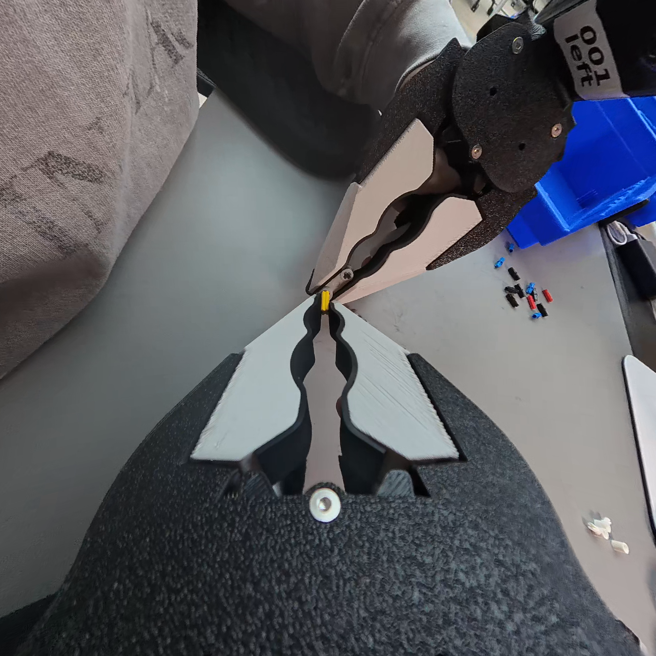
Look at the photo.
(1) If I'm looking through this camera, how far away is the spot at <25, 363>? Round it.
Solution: 0.12 m
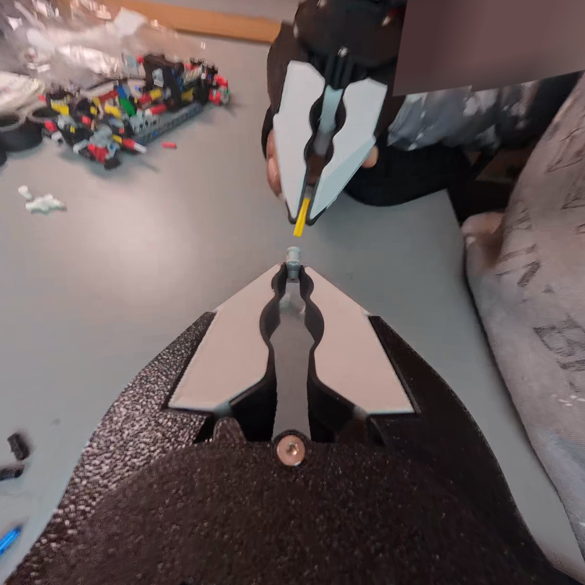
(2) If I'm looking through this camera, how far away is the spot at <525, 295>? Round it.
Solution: 0.18 m
